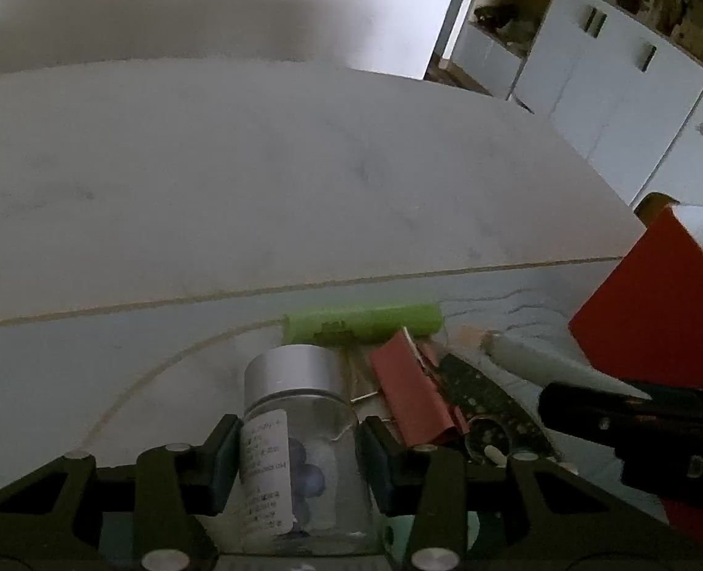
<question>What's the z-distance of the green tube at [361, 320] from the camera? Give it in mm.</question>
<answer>It's roughly 211 millimetres from the lens.</answer>
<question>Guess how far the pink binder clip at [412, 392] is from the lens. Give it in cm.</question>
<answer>Depth: 19.0 centimetres.</answer>
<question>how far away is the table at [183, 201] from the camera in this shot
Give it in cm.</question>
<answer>Roughly 23.9 centimetres.</answer>
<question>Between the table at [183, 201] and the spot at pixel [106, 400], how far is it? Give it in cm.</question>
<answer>Straight line: 12.3 centimetres.</answer>
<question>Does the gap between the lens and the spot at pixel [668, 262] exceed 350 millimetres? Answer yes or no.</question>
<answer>no</answer>
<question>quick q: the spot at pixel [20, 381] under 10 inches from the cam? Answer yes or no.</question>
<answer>yes</answer>
